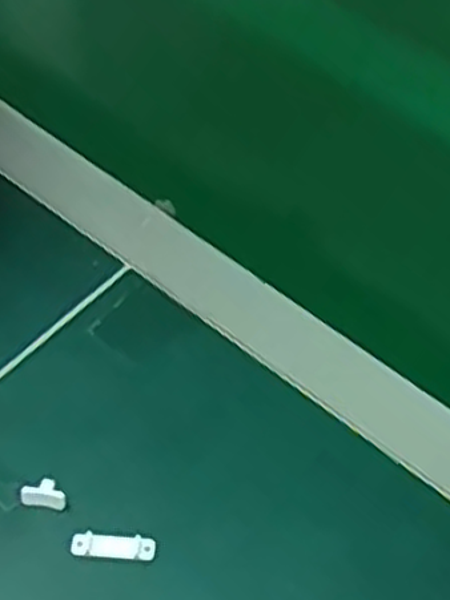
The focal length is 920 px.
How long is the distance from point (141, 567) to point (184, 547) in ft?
0.069

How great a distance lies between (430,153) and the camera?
1.230 m

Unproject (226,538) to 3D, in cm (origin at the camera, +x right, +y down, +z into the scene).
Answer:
(0.1, 10.8, 41.4)

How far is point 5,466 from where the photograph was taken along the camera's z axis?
17.30 inches

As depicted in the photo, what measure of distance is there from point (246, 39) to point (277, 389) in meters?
0.762

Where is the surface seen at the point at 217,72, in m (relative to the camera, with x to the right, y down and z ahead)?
(-0.009, -0.286, 1.160)

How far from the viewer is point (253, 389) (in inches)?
17.90

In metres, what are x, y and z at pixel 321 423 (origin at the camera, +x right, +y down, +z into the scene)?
(0.047, 0.060, 0.440)

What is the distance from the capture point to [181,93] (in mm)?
1167

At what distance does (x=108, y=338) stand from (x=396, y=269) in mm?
875

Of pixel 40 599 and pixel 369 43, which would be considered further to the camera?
pixel 369 43

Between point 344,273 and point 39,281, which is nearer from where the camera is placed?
point 39,281

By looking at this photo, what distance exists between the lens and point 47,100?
1051 mm

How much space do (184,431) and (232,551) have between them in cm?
6.6

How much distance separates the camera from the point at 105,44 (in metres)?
1.038

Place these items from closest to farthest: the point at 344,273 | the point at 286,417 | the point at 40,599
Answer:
1. the point at 40,599
2. the point at 286,417
3. the point at 344,273

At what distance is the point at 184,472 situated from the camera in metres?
0.434

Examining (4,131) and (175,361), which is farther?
(4,131)

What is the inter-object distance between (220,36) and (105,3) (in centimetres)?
17.1

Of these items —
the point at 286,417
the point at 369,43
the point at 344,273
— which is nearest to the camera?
the point at 286,417

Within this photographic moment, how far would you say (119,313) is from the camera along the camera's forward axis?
49.3cm

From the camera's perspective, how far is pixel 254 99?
1218 mm

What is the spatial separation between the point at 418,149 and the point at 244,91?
0.804ft
